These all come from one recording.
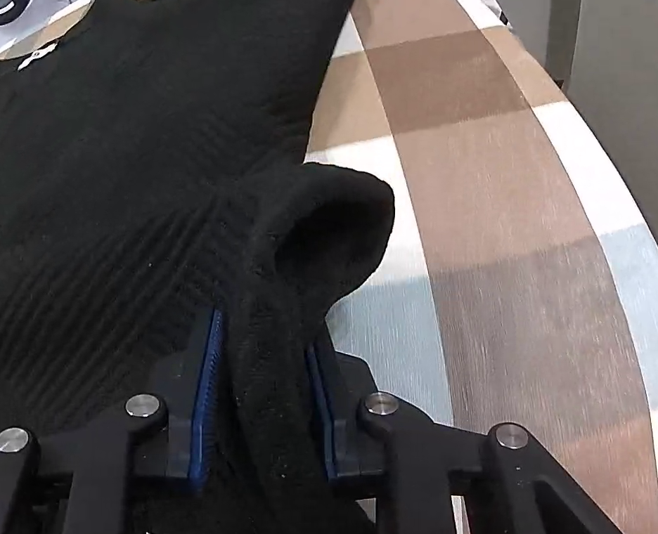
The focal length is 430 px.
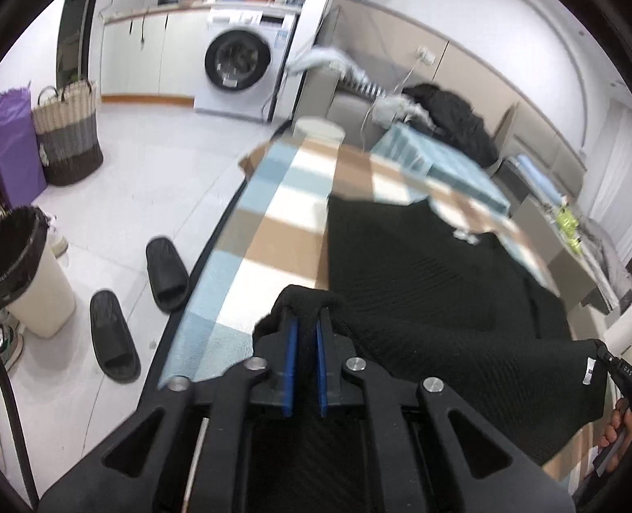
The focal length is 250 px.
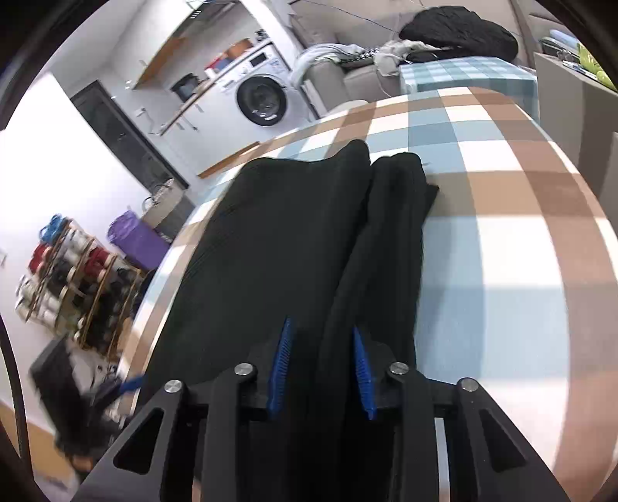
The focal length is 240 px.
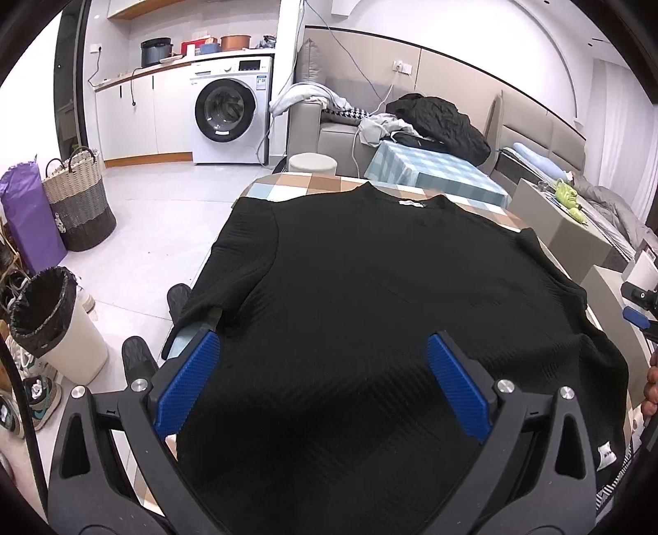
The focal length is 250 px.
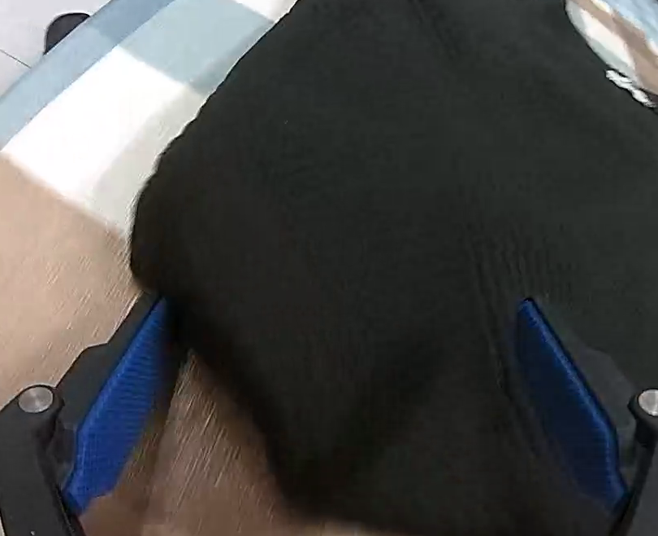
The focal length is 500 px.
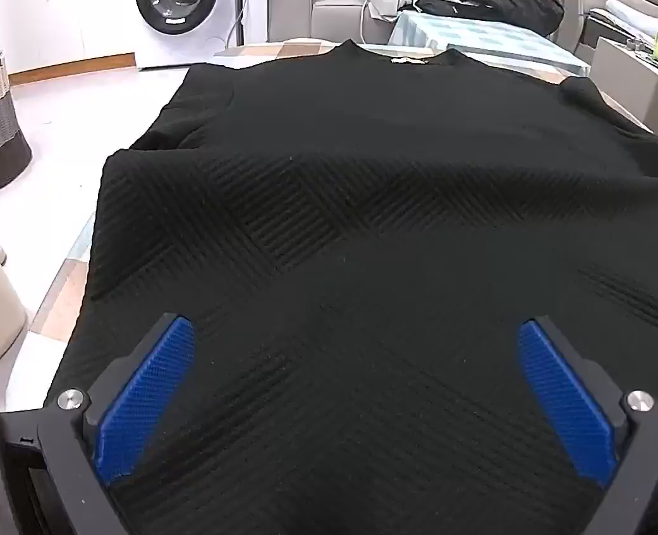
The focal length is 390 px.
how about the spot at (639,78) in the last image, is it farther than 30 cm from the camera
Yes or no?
yes

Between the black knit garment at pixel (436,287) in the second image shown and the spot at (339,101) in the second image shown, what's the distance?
Roughly 155.4 cm in a straight line.

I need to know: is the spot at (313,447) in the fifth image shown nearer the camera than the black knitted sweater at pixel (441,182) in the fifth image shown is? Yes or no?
yes

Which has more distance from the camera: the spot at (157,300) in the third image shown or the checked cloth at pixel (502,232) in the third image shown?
That's the spot at (157,300) in the third image shown.

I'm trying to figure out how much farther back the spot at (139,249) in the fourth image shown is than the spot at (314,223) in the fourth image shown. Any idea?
67.7 cm farther.

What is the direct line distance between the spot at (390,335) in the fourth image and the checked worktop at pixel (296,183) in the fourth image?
About 45.3 cm, straight-line.

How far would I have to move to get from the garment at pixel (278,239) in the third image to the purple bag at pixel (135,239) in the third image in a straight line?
Roughly 175.3 cm.

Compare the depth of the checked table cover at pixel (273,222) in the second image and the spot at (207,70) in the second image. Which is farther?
I think the spot at (207,70) in the second image.

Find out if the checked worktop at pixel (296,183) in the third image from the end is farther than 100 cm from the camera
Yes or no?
no

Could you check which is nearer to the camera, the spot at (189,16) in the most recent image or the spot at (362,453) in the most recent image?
Closer: the spot at (362,453) in the most recent image

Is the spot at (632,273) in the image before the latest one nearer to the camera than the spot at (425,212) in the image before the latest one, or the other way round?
the spot at (425,212) in the image before the latest one

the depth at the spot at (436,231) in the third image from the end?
About 45.4 cm from the camera.

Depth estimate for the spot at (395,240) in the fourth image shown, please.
About 41.1 cm.

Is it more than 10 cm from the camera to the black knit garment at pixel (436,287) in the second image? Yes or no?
yes

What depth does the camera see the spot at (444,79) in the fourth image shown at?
Around 205.8 cm.

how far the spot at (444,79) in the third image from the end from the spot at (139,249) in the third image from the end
Roughly 323.7 cm in a straight line.

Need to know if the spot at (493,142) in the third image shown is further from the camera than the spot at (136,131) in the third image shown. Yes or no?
no

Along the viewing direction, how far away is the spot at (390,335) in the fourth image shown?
About 25.9 cm.

